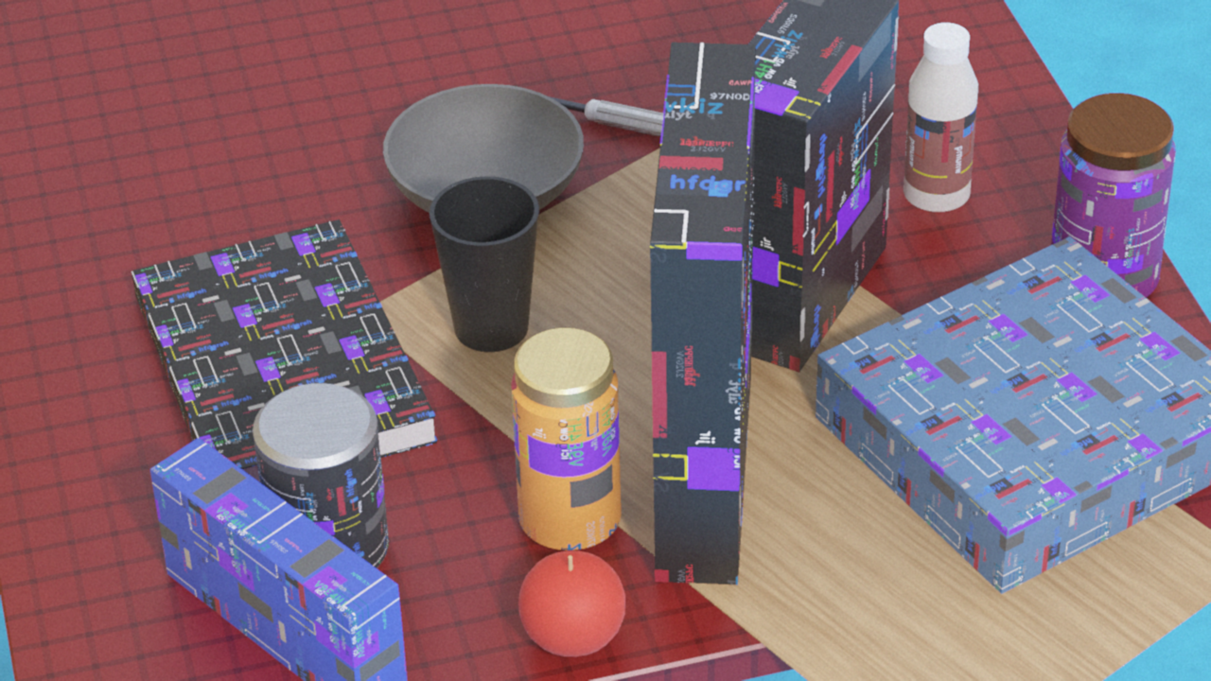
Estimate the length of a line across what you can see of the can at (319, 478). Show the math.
Physical size ≈ 7.1 cm
Edge pixels: (261, 484), (381, 472)
Apparent size = √((381 − 261)² + (484 − 472)²) = 121 px
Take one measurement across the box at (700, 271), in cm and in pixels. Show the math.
Physical size ≈ 32.7 cm
Edge pixels: (696, 583), (704, 44)
Apparent size = √((704 − 696)² + (583 − 44)²) = 539 px
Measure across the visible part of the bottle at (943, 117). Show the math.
Physical size ≈ 4.6 cm
Edge pixels: (907, 115), (974, 119)
Apparent size = √((974 − 907)² + (119 − 115)²) = 67 px
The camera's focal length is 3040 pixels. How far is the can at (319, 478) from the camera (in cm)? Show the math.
Distance = focal length × physical size / apparent size = 3040 × 7.1 / 121 = 178.4 cm
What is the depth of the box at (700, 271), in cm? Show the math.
Distance = focal length × physical size / apparent size = 3040 × 32.7 / 539 = 184.4 cm
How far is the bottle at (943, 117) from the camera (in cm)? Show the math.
Distance = focal length × physical size / apparent size = 3040 × 4.6 / 67 = 208.7 cm
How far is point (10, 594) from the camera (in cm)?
186.2
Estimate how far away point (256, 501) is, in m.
1.788
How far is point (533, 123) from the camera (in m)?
2.169
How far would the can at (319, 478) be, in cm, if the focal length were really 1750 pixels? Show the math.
Distance = focal length × physical size / apparent size = 1750 × 7.1 / 121 = 102.7 cm
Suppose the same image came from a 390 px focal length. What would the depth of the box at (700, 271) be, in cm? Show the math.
Distance = focal length × physical size / apparent size = 390 × 32.7 / 539 = 23.7 cm
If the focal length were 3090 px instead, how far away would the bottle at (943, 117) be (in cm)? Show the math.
Distance = focal length × physical size / apparent size = 3090 × 4.6 / 67 = 212.1 cm
